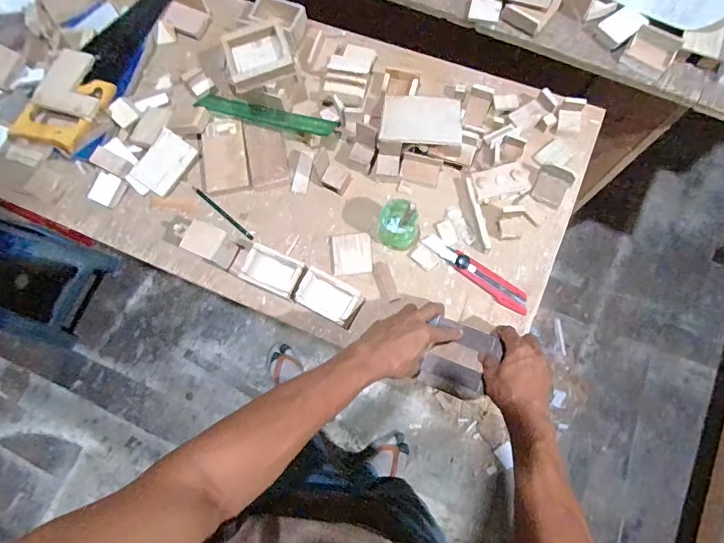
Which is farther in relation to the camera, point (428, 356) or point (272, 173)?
point (272, 173)

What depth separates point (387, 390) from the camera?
55.34 inches

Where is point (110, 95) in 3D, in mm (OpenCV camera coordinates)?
(-428, -300, 701)

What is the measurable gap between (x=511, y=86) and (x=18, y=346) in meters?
1.75

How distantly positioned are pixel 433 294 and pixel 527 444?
0.851 feet

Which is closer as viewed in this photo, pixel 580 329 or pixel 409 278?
pixel 409 278

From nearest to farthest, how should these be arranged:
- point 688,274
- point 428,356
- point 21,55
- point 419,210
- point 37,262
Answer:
point 428,356 → point 419,210 → point 21,55 → point 37,262 → point 688,274

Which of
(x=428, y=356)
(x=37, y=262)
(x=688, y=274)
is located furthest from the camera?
(x=688, y=274)

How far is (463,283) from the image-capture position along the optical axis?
0.64 m

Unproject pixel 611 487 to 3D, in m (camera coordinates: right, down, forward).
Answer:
(0.817, 0.708, 1.350)

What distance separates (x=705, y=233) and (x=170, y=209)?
182.4cm

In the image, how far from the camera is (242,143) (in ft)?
2.32

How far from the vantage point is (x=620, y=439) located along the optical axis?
4.527 ft

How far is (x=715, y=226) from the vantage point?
1.56 metres

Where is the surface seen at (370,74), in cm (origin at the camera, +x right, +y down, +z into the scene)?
(1.5, -34.9, 72.9)

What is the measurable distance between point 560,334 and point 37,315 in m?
1.82

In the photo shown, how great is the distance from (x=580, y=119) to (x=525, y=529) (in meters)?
0.61

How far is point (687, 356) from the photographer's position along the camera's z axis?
1.44 m

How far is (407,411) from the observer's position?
140.1 cm

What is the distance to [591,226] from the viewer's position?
5.038 ft

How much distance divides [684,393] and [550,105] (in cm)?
128.7

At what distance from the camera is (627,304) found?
1476 mm
